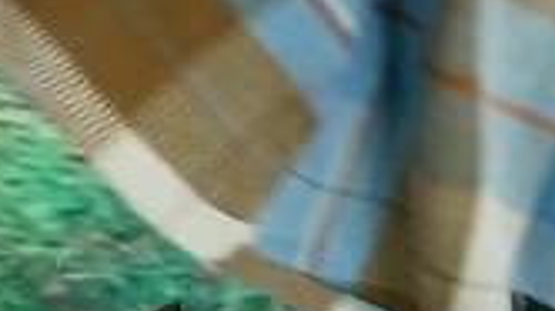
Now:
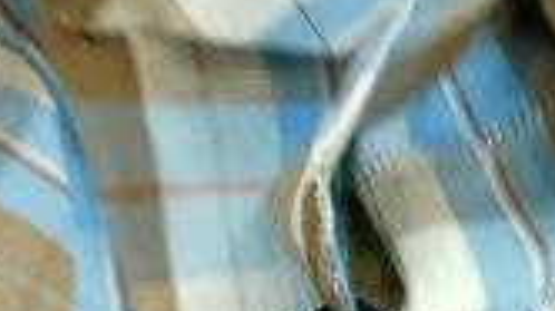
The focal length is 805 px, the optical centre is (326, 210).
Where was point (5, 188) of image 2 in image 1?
[271, 20]
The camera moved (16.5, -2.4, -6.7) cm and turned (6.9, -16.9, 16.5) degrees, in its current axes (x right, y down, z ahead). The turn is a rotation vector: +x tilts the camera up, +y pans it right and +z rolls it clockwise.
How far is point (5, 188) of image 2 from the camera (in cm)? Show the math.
In image 1: (271, 20)
Lens distortion: small
With the camera's turn undone = (271, 20) rotated by (-6.9, 16.9, -16.5) degrees = (469, 106)
Parallax in x = 469 - 5 = 464 px
Pixels from centre = 469 - 326 = 143 px
Depth = (focal length × move right - pixels from centre × move ahead) / parallax = (805 × 16.5 - 143 × (-6.7)) / 464 = (13282.5 - (-958.1)) / 464 = 14240.6 / 464 = 30.7 cm
